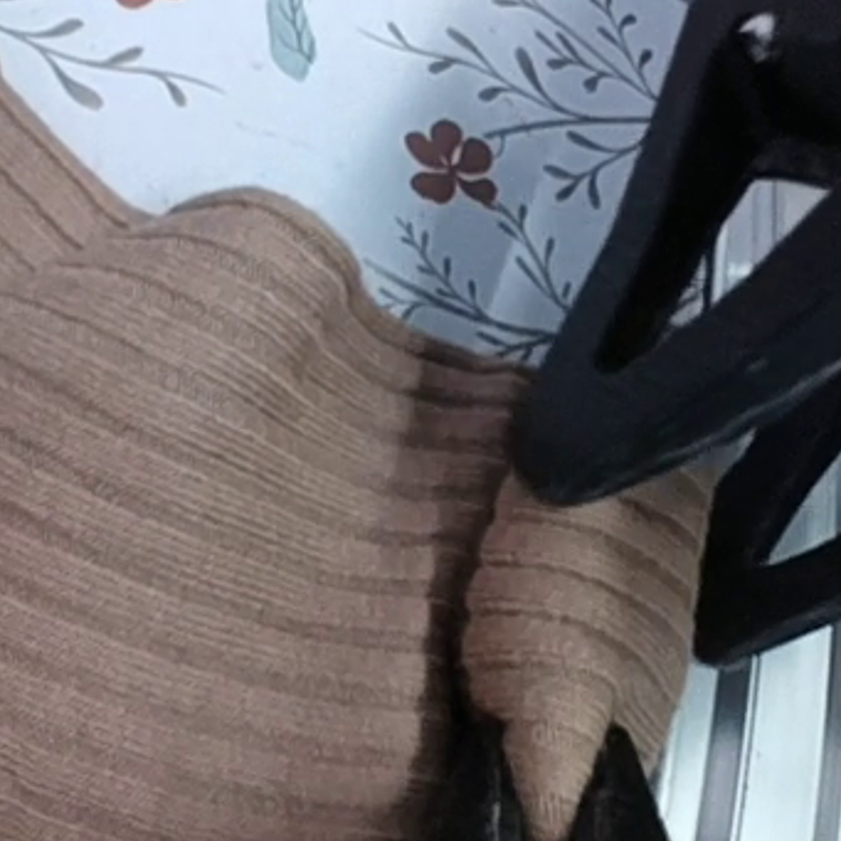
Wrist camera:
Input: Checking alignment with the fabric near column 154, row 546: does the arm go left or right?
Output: Left, judging by the image.
